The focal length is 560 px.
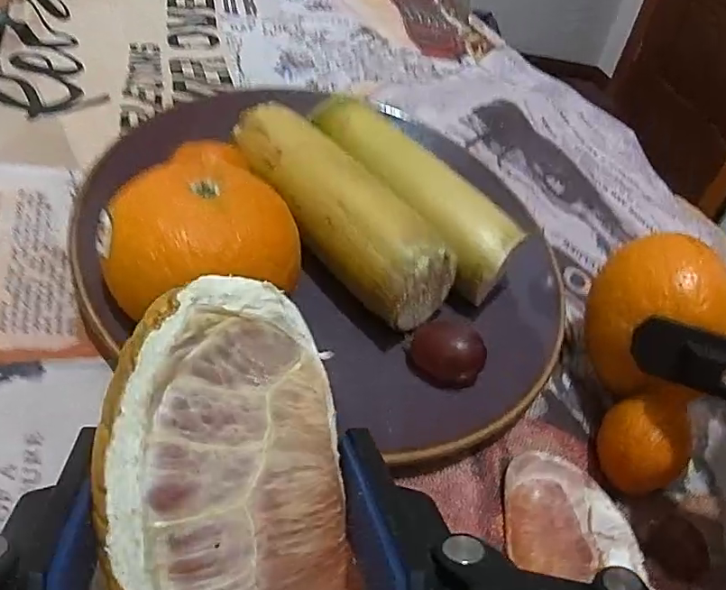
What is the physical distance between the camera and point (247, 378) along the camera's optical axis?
0.101m

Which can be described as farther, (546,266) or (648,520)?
(546,266)

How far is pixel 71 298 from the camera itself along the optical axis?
170 mm

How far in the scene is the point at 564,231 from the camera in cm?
27.5

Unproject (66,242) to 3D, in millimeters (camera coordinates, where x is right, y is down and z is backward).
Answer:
(-108, -20, -183)

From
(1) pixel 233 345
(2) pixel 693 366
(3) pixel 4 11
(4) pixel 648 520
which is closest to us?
(1) pixel 233 345

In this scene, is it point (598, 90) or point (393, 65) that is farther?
point (598, 90)

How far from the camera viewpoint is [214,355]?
0.098 meters

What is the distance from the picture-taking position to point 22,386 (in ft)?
0.457

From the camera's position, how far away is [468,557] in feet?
0.253

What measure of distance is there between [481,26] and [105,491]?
623mm

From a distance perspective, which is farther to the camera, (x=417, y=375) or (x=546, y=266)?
(x=546, y=266)

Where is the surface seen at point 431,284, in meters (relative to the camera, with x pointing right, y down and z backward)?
(0.024, -0.004, -0.190)

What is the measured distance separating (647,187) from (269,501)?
0.381 m

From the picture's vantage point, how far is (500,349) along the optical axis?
20.4cm

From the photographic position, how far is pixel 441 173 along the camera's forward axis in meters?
0.220

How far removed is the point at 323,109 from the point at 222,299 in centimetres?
15.8

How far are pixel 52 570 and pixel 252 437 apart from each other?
1.72 inches

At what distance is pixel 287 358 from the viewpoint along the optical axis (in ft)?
0.350

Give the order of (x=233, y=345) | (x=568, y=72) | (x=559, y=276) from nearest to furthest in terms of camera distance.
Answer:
(x=233, y=345), (x=559, y=276), (x=568, y=72)

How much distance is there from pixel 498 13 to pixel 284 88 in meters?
1.877

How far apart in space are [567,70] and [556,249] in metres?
2.245

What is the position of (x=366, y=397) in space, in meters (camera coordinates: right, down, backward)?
(0.002, 0.033, -0.177)
